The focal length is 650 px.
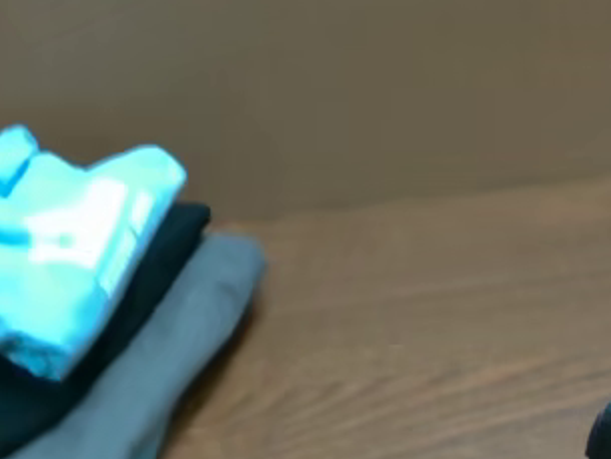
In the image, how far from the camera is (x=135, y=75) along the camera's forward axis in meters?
0.591

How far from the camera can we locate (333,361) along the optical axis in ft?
1.559

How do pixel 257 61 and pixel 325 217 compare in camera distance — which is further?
pixel 325 217

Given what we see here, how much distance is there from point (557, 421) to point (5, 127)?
532mm

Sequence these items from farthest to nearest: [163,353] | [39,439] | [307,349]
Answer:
[307,349]
[163,353]
[39,439]

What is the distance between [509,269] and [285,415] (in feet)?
0.758

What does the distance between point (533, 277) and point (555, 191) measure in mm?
155

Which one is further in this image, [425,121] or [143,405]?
[425,121]

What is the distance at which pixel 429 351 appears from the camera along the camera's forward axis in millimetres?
474

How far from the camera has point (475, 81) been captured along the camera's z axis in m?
0.611

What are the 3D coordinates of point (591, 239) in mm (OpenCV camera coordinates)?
(247, 8, 570)

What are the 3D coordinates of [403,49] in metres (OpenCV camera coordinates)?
(0.090, -0.166, 0.592)

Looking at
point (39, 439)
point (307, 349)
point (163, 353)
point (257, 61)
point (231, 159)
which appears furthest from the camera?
point (231, 159)

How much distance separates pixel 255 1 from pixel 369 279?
263 millimetres

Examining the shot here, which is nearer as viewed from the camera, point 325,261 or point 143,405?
point 143,405

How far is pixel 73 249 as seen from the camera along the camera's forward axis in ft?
1.271

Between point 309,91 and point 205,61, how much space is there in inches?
3.95

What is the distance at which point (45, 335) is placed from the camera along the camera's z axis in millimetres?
341

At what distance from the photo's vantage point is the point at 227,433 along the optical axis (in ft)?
1.404

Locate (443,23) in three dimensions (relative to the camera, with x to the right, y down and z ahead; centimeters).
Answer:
(12.5, -18.7, 58.2)

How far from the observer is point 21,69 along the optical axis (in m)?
0.582

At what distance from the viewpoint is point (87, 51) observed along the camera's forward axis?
577 mm
